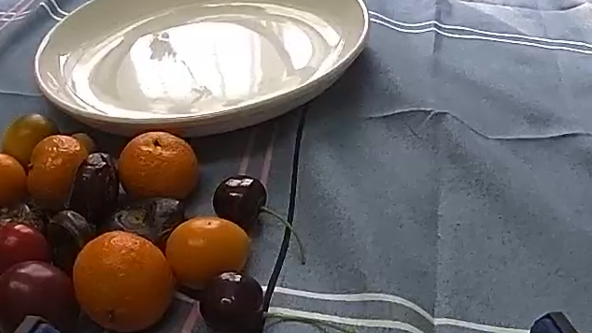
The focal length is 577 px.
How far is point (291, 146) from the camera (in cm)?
35.2
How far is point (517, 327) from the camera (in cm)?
23.8
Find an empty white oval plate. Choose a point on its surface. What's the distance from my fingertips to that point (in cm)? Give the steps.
Where the fingertips would meet: pixel (302, 316), depth ≈ 12.9 cm
Empty white oval plate: pixel (202, 51), depth ≈ 44.9 cm
Forward = object depth − fingertip depth = 44.9 − 12.9 = 32.0 cm
Right of the fingertips ≈ -7.7 cm
Down from the fingertips ≈ -12.2 cm
Distance = √(forward² + right² + down²) = √(32.0² + (-7.7)² + (-12.2)²) = 35.1 cm
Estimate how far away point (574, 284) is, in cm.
25.4
